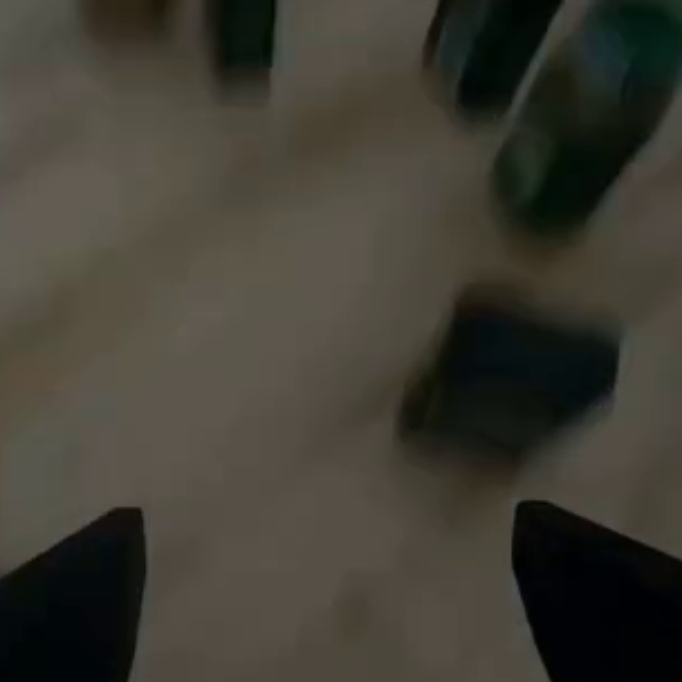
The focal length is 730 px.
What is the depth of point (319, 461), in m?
0.314
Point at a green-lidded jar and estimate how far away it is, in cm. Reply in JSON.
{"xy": [611, 77], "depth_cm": 26.9}
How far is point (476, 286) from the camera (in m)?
0.352
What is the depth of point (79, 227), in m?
0.355
